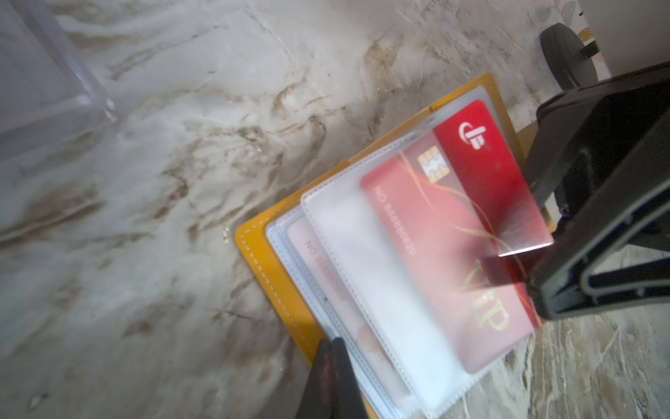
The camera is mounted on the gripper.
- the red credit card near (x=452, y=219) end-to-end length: 8.3 centimeters
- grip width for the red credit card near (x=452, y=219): 5.4 centimeters
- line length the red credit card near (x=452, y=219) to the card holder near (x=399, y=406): 7.1 centimeters
